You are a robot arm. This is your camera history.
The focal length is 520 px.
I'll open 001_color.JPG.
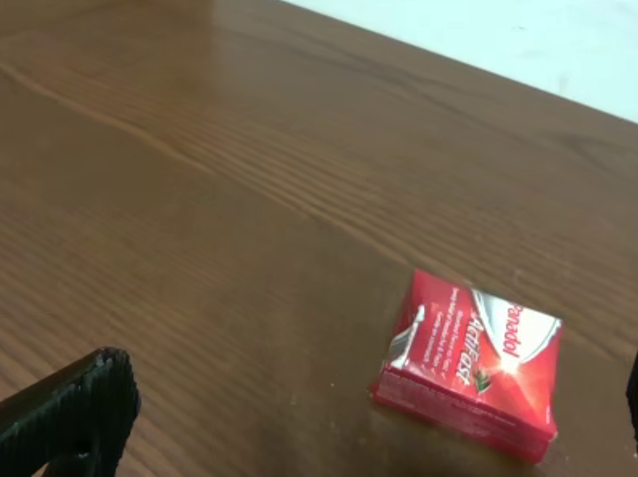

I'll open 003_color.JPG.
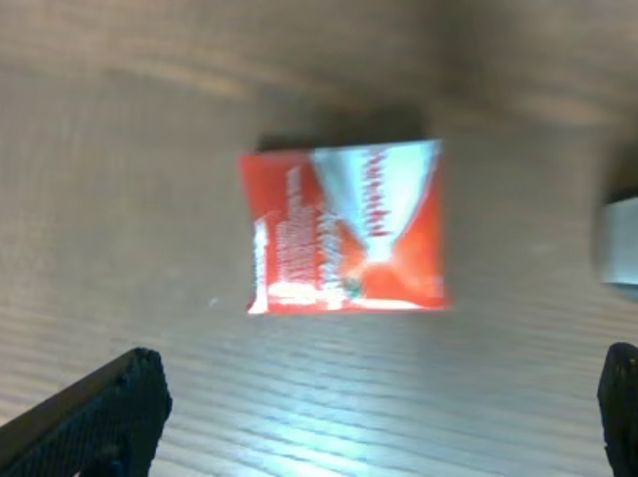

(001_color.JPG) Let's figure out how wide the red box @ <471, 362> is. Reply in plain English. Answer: The width of the red box @ <471, 362> is 0.081 m.
